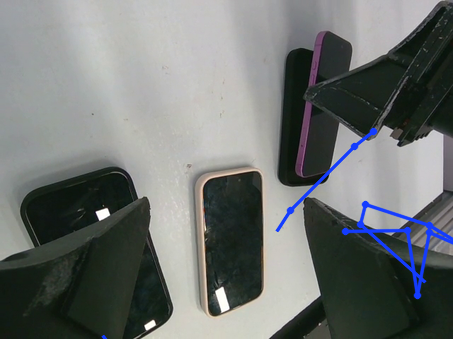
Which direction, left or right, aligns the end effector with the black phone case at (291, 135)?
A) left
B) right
B)

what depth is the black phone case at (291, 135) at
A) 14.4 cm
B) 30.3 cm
B)

